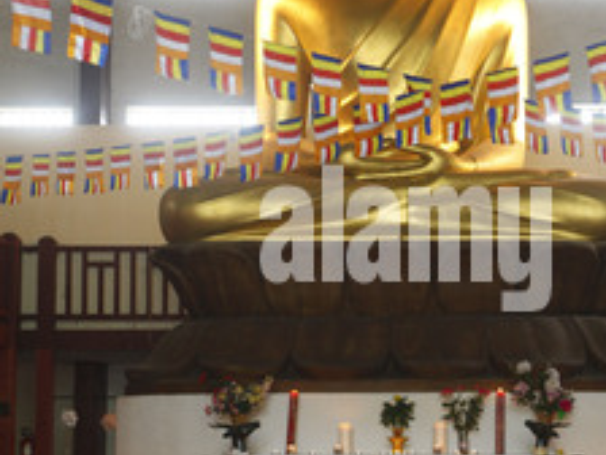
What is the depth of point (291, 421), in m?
10.078
